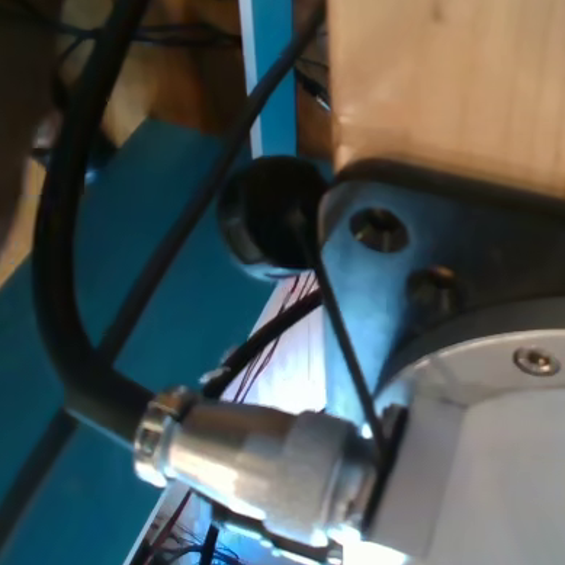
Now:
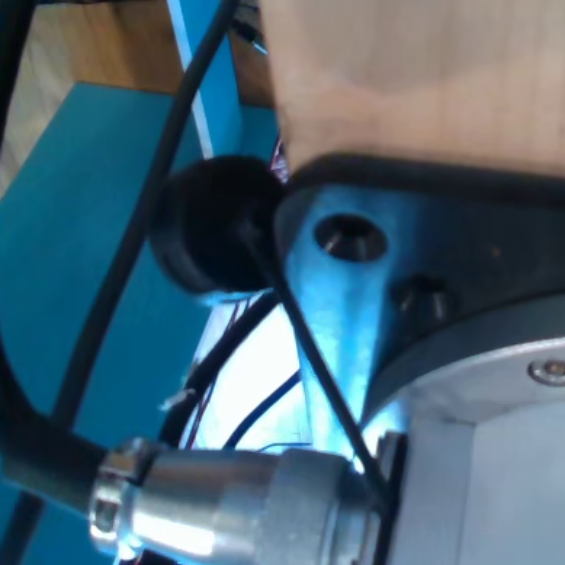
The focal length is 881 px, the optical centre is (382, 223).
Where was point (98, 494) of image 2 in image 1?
[144, 424]
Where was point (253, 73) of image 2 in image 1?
[313, 128]
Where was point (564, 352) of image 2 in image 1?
[544, 342]
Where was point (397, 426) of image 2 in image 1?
[401, 400]
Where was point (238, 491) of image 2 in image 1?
[260, 439]
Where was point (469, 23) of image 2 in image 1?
[488, 62]
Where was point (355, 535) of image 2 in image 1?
[354, 483]
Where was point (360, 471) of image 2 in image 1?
[367, 436]
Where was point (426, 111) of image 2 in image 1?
[449, 130]
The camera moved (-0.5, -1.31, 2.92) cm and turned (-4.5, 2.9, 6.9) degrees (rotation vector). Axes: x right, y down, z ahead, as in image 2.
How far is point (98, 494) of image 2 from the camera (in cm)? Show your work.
In image 1: (144, 424)
Lens distortion: small
Corrected for the turn = (144, 424) rotated by (4.5, -2.9, -6.9) degrees = (122, 384)
Parallax in y = 384 - 494 = -110 px
Pixels from centre = 384 - 223 = 161 px
Depth = (focal length * move down - pixels from centre * move ahead) / parallax = (881 * (-1.31) - 161 * 2.92) / (-110) = (-1154.11 - 470.12) / (-110) = -1624.23 / (-110) = 14.8 cm
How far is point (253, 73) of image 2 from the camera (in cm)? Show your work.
In image 1: (313, 128)
Lens distortion: small
Corrected for the turn = (313, 128) rotated by (4.5, -2.9, -6.9) degrees = (252, 69)
Parallax in y = 69 - 73 = -4 px, too small to triangulate
Estimated depth ~ 118.5 cm
